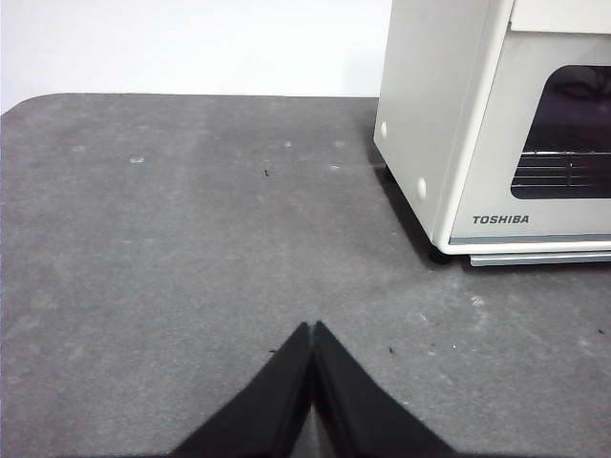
Q1. Roughly how far is the point at (481, 25) from the point at (140, 328) in the actual scene in centimeters? Roughly is fine.
A1. 27

Q2. Roughly how far is the point at (190, 197) from the point at (214, 277) in the actual scene in centimeters? Roughly is fine.
A2. 13

Q3. Roughly how far is the point at (81, 345) from the point at (165, 333) in the actual scene in centimeters? Roughly is fine.
A3. 5

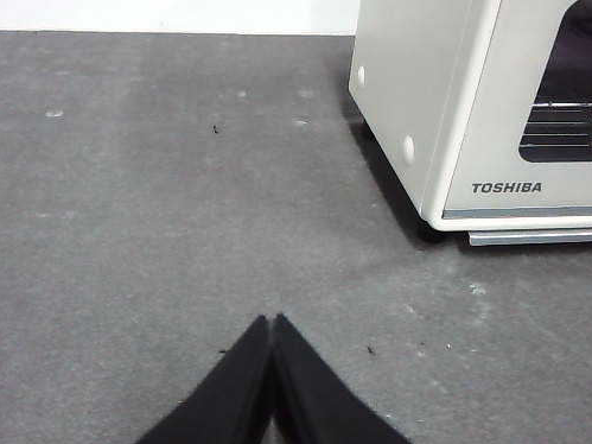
Q4. Roughly how far is the point at (32, 340) from the point at (571, 32) in the actual scene in centimeters? Roughly is fine.
A4. 30

Q5. Roughly how far is the point at (456, 312) from the point at (388, 348) in the actual scene in centimeters? Roughly is fine.
A5. 5

Q6. Roughly how far is the point at (449, 223) from the point at (387, 92) in the actual scene in centimeters? Roughly is fine.
A6. 11

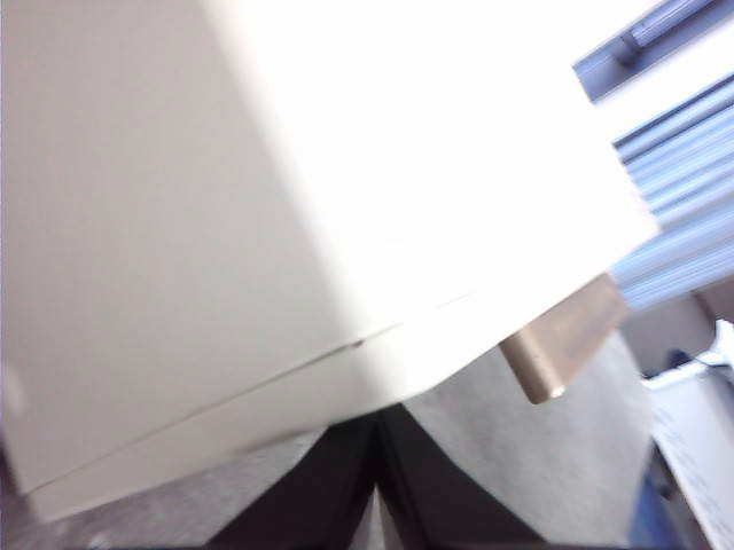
Q7. Roughly how far is the point at (302, 47) from the point at (452, 399) in the actual scene in centimeters? Roughly is fine.
A7. 41

Q8. Roughly how far is the point at (466, 245) from the point at (211, 233) in the actual scene in centimeters? Roughly is fine.
A8. 5

Q9. Roughly how far is the point at (274, 56) from the point at (455, 288) in the actual scene in centimeters? Roughly is fine.
A9. 6

